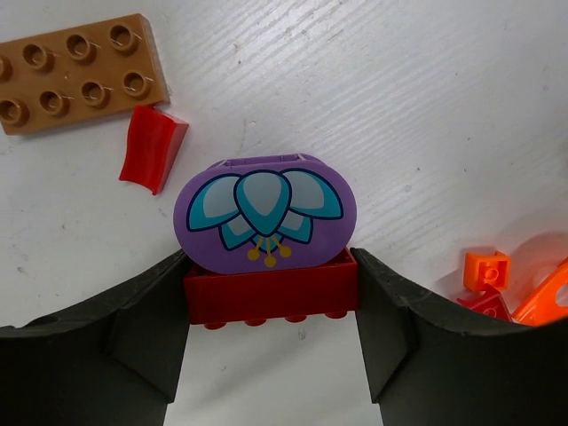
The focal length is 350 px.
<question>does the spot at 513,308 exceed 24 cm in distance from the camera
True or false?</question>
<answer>False</answer>
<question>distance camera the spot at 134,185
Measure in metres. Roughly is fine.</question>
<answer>0.15 m</answer>
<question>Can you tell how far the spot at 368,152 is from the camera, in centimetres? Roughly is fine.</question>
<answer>15 cm</answer>
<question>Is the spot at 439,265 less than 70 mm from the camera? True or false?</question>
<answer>False</answer>
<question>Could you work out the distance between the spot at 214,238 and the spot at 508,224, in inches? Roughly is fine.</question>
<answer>5 in</answer>
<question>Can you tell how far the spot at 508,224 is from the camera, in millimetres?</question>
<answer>155 mm</answer>
